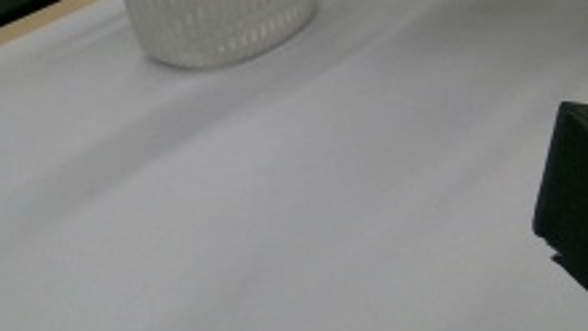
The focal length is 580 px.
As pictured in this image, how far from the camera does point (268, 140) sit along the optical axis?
28.8cm

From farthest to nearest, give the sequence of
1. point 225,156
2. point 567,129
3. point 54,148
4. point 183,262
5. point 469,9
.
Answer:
point 469,9 → point 54,148 → point 225,156 → point 183,262 → point 567,129

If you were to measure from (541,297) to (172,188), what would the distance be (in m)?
0.153

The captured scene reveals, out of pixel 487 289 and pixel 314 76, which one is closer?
pixel 487 289

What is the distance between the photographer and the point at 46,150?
0.304 m

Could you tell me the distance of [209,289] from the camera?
0.219 meters

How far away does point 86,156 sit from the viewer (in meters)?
0.295

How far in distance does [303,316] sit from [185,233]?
2.56 inches

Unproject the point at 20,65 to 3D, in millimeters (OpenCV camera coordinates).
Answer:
(-198, -72, 393)

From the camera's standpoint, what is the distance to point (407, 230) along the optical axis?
23.2cm

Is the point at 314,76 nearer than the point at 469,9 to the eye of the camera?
Yes

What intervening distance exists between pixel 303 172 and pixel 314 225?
0.112 ft

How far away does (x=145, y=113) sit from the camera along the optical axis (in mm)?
321

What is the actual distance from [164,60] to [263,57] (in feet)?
0.203

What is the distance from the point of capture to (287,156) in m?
0.277

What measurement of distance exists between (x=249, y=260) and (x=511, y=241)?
9.6 cm

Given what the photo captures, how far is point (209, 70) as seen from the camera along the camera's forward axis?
350 mm

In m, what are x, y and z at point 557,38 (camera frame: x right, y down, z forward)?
(0.140, -0.069, 0.329)

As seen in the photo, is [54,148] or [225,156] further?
[54,148]

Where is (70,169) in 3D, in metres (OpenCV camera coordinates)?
(-0.115, 0.002, 0.289)

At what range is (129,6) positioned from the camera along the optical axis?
33.8cm

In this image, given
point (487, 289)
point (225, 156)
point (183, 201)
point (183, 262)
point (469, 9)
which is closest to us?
point (487, 289)

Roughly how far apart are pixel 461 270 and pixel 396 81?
0.129 metres
